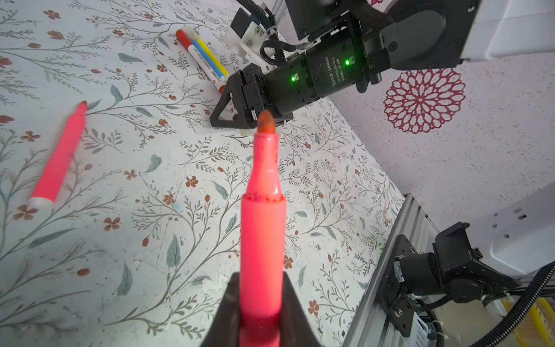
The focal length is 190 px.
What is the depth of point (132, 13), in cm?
35.3
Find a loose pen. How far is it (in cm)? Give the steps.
Position in the image: (58, 159)
Endpoints: (37, 209), (87, 107)
Span in pixels = sqrt((87 - 37)^2 + (209 - 107)^2) = 114 px
True span: about 11.7 cm
Distance = focal length * true span / span in pixels = 190 * 11.7 / 114 = 19.5 cm
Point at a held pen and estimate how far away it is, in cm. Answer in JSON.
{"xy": [263, 228], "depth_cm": 6.4}
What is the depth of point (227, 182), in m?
0.287
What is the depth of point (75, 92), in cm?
23.7
